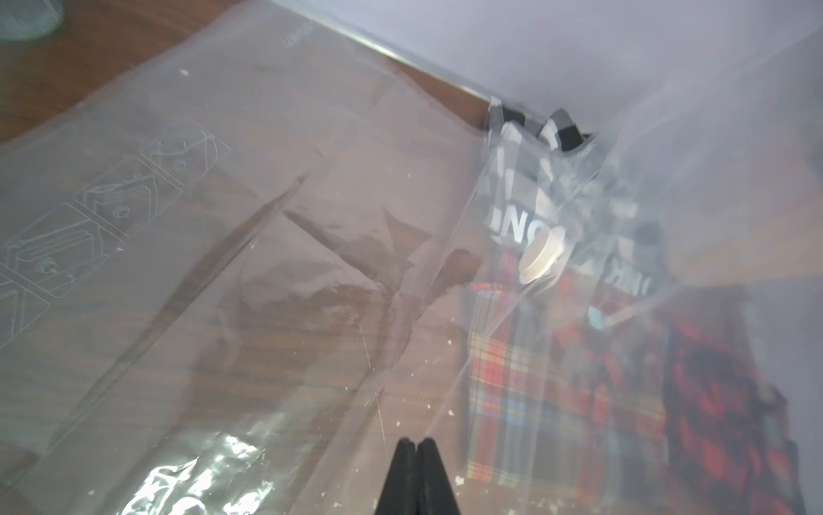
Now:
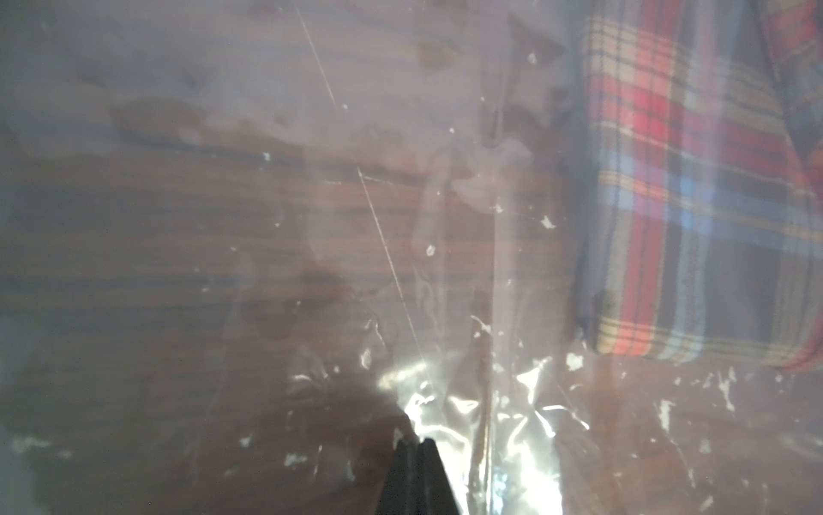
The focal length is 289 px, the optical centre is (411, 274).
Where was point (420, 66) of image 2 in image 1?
[404, 347]
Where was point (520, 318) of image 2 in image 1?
hidden
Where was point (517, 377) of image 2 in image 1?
hidden
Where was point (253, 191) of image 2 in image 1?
[341, 396]
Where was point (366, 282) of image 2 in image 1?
[373, 433]
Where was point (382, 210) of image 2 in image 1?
[382, 404]
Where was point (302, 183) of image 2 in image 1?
[356, 393]
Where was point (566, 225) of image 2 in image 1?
[460, 413]
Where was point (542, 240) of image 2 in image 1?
[448, 420]
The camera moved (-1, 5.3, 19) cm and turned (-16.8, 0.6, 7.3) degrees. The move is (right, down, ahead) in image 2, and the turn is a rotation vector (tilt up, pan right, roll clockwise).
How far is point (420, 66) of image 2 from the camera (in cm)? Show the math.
In image 1: (404, 347)
Lens distortion: small, but non-square pixels can throw off triangulation
Estimated depth: about 10.4 cm
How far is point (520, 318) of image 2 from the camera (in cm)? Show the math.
In image 1: hidden, so can't triangulate
Estimated depth: about 11.4 cm
